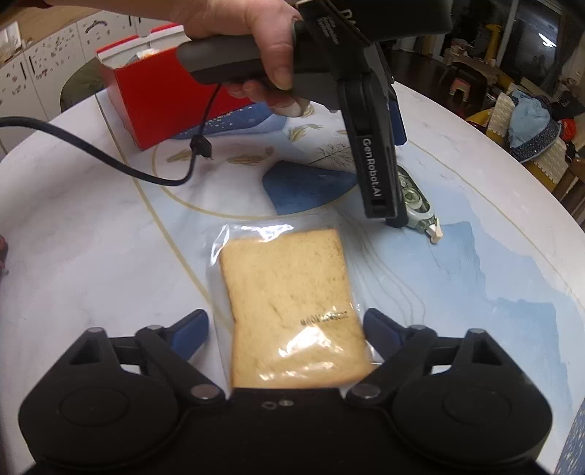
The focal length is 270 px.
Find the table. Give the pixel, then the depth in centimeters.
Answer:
[91, 255], 19.3 centimeters

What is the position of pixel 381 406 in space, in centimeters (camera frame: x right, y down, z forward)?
(2.2, 3.6, 5.2)

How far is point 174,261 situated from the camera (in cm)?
19.3

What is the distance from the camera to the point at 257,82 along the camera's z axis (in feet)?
0.55

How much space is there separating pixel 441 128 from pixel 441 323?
0.31m

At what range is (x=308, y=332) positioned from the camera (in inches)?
5.18

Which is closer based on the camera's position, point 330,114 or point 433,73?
point 330,114

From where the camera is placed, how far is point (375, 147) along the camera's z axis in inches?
5.52

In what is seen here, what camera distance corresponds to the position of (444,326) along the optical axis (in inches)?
6.68

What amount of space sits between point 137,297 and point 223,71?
0.577ft

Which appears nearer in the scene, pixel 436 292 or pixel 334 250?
pixel 334 250

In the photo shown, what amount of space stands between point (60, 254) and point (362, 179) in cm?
26.7

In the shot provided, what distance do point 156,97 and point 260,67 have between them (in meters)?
0.15

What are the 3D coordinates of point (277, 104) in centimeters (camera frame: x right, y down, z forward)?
(-0.7, -10.8, 18.0)

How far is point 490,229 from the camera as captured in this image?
22.3cm

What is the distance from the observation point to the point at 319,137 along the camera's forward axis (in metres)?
0.29

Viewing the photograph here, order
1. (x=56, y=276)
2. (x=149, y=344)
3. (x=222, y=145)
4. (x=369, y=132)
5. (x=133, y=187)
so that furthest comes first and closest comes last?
(x=222, y=145), (x=133, y=187), (x=56, y=276), (x=369, y=132), (x=149, y=344)

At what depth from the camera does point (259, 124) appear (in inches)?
11.80
